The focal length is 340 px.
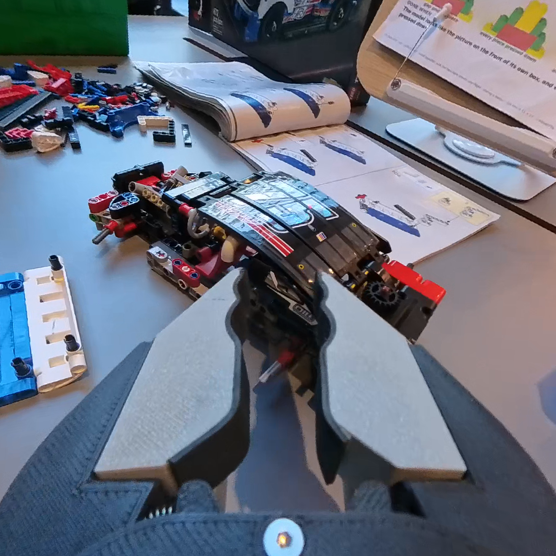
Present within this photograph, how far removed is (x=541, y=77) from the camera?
0.367 m

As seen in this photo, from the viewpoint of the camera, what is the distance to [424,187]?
40.5 cm

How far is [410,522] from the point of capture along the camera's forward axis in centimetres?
4.8

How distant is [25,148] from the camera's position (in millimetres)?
332

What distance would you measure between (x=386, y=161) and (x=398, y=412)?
42.2 centimetres

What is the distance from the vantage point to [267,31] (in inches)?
25.33

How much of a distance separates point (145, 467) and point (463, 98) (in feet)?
1.564

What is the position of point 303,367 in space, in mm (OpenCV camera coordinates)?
(16, 57, 205)

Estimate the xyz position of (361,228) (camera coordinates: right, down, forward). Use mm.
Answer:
(52, -29, 213)

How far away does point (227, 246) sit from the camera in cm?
18.8

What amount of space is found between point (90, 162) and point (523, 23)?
1.510ft

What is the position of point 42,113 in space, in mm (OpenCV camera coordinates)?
(-253, -173, 390)

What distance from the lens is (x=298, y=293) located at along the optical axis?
16.9 cm

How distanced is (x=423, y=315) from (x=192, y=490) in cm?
16.6

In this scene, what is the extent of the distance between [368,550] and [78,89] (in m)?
0.545

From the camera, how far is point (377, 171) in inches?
16.36

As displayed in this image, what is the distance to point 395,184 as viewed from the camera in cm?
40.2
